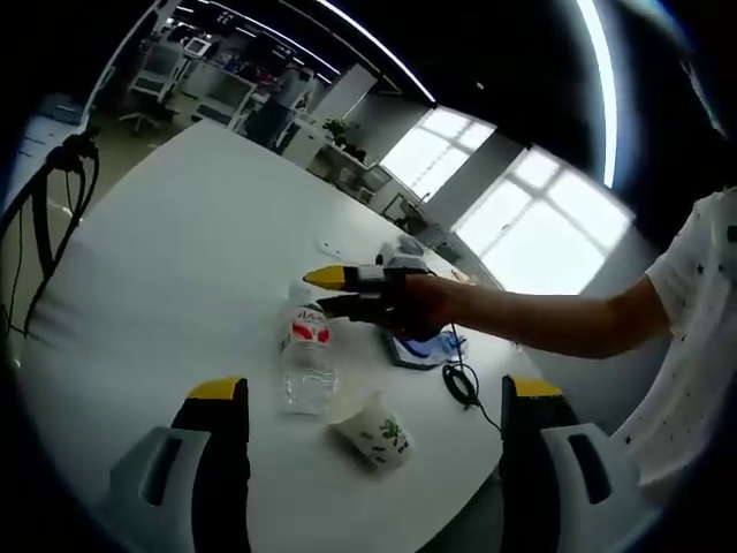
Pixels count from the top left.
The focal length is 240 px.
viewer distance to the white table seen at (173, 265) ... 22.5 cm
camera range to the white paper cup seen at (374, 432) ... 20.7 cm
camera range to the point at (319, 368) ... 24.4 cm
the point at (298, 466)-to-point at (549, 166) depth gap ... 213.3 cm
range to the point at (195, 122) ... 146.0 cm
nearest to cam (the point at (288, 328)|the point at (559, 181)) ... the point at (288, 328)
the point at (540, 366) camera distance ... 192.1 cm
